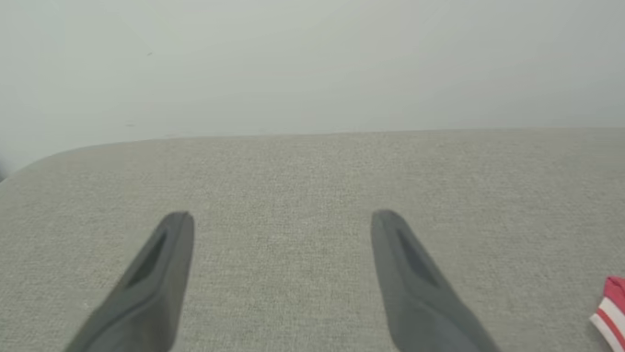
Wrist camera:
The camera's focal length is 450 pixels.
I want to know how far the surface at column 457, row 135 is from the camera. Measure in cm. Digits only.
44.7
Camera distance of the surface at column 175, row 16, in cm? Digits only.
62.3
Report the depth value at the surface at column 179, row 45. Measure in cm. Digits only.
64.5
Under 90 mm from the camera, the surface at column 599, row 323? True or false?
False.
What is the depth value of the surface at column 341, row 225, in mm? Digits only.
313
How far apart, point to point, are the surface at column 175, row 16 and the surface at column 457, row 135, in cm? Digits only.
41.7
